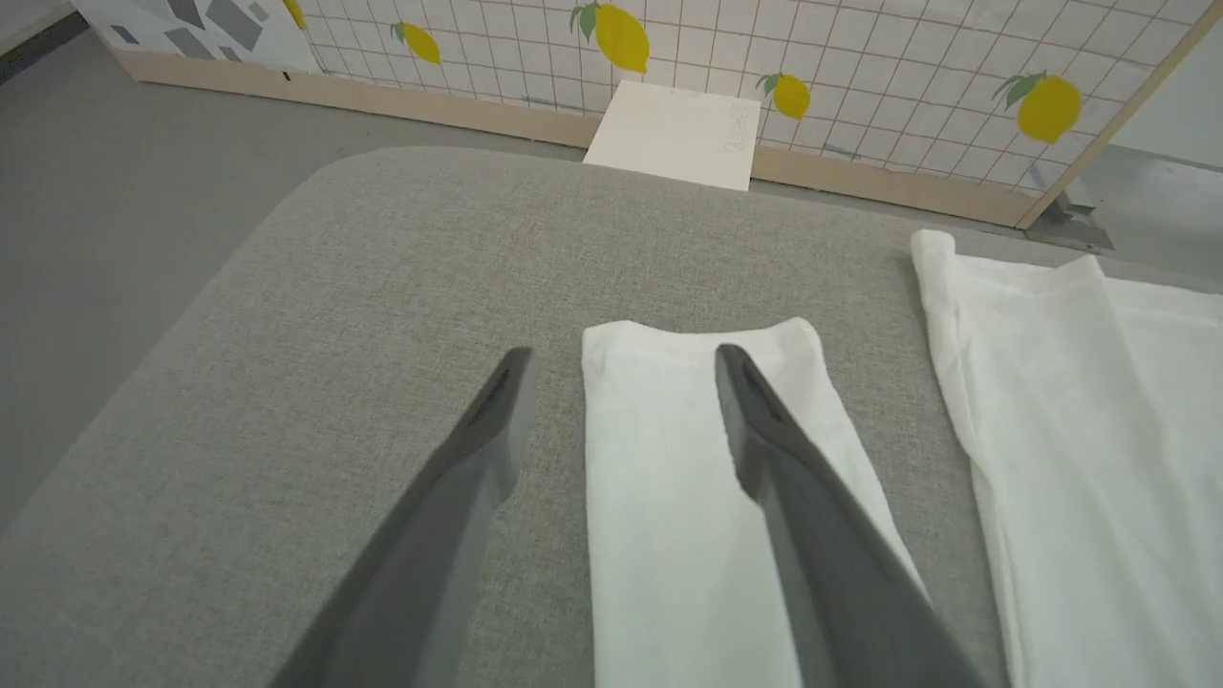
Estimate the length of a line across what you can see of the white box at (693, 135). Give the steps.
True span ≈ 22.1 cm
Edge pixels: (601, 120), (755, 146)
Apparent span = √((755 − 601)² + (146 − 120)²) = 156 px
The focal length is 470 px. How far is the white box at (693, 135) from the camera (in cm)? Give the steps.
Depth = focal length × true span / apparent span = 470 × 22.1 / 156 = 66.6 cm
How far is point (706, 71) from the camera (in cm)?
69.3
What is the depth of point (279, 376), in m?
0.215
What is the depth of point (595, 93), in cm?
77.1
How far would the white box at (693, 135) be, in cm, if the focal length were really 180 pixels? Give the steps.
Depth = focal length × true span / apparent span = 180 × 22.1 / 156 = 25.5 cm
